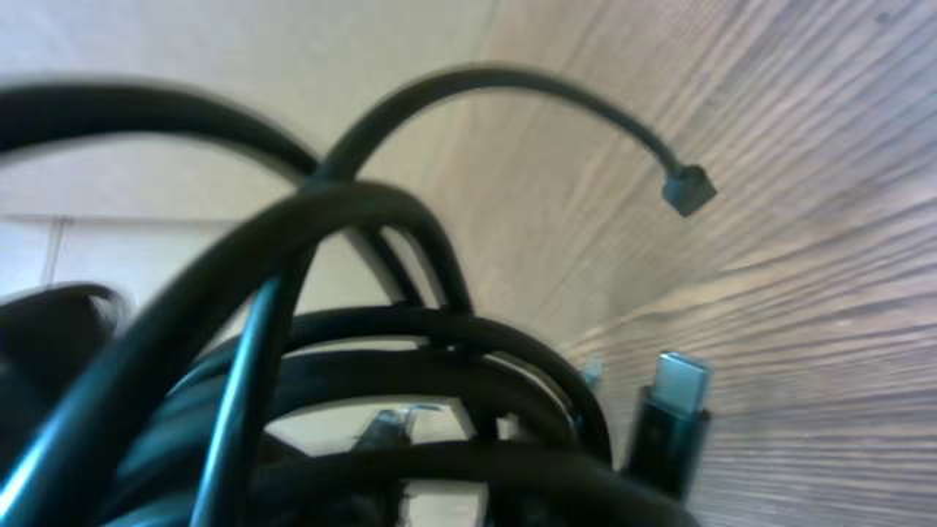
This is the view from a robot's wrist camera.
1. Before I do anything, I need to know how wide the black plug near 688,188 is.
Just about 0.9 inches.
